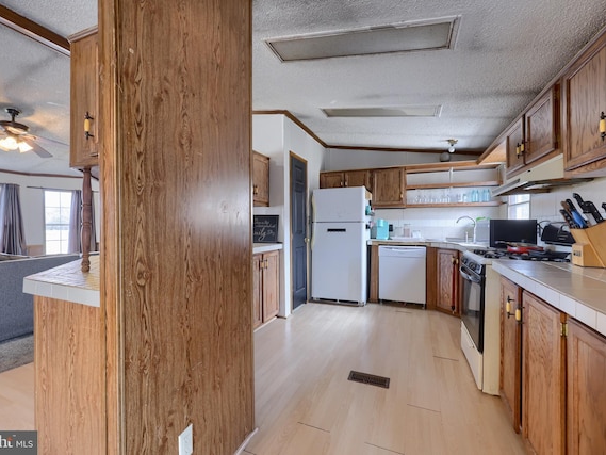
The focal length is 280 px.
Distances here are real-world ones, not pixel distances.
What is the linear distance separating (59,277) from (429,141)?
172 inches

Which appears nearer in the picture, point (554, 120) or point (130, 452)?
point (130, 452)

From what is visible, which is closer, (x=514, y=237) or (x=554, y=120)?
(x=554, y=120)

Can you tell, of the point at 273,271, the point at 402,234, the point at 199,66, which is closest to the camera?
the point at 199,66

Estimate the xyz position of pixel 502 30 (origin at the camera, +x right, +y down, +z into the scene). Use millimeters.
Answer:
(1273, -1259, 1807)

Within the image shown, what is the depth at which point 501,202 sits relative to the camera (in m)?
3.87

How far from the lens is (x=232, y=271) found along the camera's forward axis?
1.37 metres

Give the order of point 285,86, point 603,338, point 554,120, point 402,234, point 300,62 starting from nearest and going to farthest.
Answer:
point 603,338
point 554,120
point 300,62
point 285,86
point 402,234

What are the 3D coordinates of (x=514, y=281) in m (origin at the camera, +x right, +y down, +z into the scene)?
(1.11, 0.29, 1.48)

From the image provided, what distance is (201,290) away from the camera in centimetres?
117

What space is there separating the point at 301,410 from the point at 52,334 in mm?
1343

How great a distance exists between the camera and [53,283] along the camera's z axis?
1116 mm

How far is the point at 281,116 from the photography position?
344cm

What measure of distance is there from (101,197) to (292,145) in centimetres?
299

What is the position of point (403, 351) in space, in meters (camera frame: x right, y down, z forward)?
(0.88, 1.09, 2.50)

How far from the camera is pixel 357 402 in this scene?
1.80 metres

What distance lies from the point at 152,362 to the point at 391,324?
2725 millimetres

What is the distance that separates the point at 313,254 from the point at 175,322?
10.2ft

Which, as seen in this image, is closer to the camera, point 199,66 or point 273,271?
point 199,66

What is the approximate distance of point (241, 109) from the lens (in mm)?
1451

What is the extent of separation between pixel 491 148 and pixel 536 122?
1.36m

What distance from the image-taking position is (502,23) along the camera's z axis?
1751 millimetres

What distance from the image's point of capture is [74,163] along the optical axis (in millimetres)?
1346
